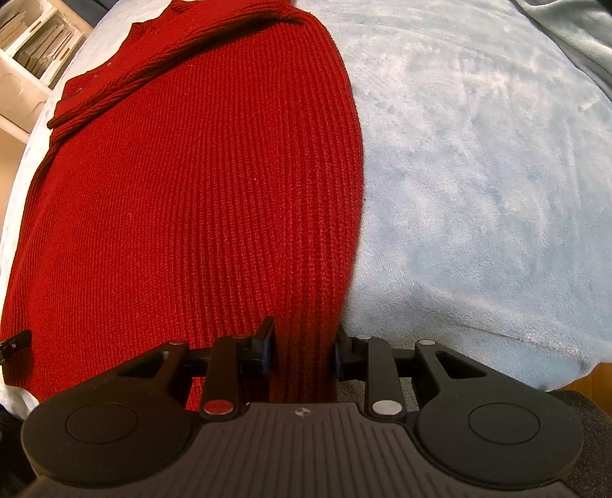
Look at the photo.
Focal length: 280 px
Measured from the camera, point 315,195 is 6.7 inches away.
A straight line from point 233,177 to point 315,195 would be 2.5 inches long.
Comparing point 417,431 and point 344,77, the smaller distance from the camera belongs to point 417,431.
